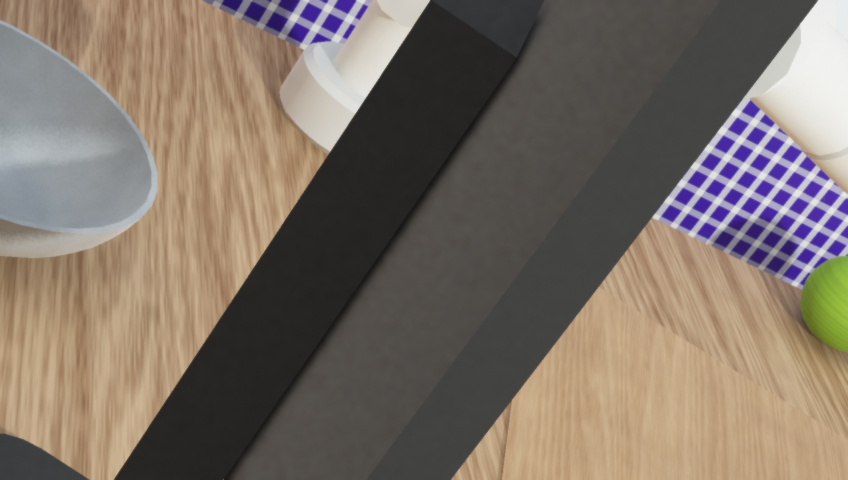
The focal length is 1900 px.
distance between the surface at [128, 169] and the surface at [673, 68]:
25.8 in
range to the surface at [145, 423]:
29.7 in
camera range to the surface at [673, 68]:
7.8 in
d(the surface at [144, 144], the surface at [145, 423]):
5.6 in
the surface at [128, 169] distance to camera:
32.8 in
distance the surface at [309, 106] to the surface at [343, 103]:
0.8 in
